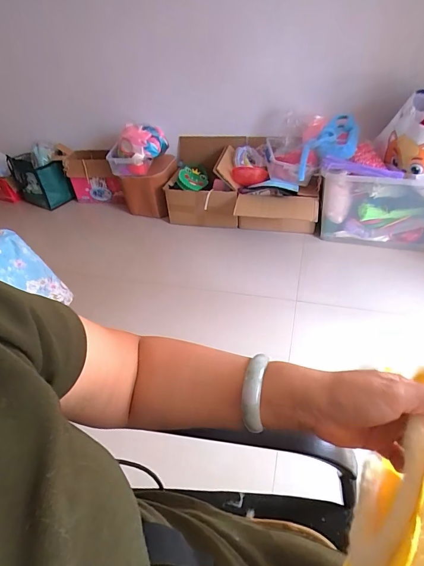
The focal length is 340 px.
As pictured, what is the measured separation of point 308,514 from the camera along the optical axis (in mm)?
467

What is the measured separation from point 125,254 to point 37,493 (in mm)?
1657

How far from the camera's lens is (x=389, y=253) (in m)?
1.470

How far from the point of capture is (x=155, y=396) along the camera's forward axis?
328 mm

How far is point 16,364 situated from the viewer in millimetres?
200

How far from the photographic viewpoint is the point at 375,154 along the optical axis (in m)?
1.357

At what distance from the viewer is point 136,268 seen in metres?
1.692

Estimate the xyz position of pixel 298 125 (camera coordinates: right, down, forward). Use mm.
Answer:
(376, -685, 1494)

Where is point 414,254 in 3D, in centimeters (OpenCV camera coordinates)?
(84.7, -12.1, 144.0)

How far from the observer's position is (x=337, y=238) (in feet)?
5.043

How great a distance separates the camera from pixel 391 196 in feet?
4.345

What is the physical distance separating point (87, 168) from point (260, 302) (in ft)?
3.963

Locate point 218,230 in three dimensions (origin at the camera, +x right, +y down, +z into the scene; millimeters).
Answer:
(32, -263, 1739)

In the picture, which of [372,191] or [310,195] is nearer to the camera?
[372,191]

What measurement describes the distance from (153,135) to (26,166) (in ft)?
2.362

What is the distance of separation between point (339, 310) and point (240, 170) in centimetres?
73.8

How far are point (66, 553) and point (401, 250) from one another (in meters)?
1.585

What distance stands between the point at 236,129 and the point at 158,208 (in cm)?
56.0

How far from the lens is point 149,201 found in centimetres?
178.3

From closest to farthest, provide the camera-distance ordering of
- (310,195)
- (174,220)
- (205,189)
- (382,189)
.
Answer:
(382,189), (310,195), (205,189), (174,220)

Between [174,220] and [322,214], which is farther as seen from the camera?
[174,220]

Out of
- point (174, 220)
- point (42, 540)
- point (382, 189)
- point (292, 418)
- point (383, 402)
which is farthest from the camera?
point (174, 220)

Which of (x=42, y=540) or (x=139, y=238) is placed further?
(x=139, y=238)
